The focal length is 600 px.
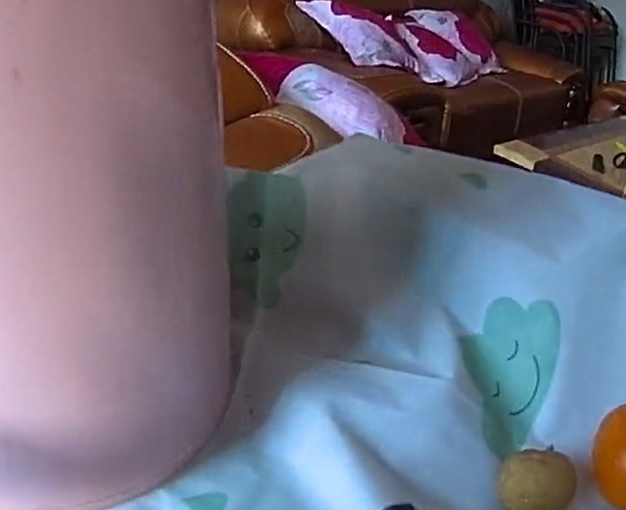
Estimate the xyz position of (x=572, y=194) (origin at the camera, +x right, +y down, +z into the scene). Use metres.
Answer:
(0.126, -0.031, 0.262)

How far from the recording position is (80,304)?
137mm

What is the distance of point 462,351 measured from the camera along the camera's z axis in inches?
8.75

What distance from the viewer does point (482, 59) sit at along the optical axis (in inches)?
112.31

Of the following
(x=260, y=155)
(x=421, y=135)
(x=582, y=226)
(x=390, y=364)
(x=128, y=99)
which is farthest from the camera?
(x=421, y=135)

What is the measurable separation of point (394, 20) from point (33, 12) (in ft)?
9.169

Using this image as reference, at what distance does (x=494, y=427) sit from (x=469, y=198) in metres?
0.094

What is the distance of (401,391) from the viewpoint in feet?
0.655

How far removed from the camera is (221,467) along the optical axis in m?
0.183

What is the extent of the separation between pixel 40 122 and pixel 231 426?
0.129m

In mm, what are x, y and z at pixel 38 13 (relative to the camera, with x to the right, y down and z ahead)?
(-51, -51, 103)

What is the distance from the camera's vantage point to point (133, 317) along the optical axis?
151mm

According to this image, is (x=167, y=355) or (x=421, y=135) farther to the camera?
(x=421, y=135)

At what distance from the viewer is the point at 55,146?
0.386 feet

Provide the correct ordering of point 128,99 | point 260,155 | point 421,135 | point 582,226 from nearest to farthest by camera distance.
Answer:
1. point 128,99
2. point 582,226
3. point 260,155
4. point 421,135

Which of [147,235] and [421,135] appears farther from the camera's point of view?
[421,135]

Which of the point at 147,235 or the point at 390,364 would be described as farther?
the point at 390,364

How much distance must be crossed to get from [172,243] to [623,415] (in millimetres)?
169

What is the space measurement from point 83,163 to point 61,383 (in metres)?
0.060

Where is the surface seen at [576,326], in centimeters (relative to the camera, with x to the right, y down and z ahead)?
(11.0, 2.4, 22.3)

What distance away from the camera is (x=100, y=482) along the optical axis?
158 mm

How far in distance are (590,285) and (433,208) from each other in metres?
0.075

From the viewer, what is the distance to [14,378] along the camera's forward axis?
0.443ft
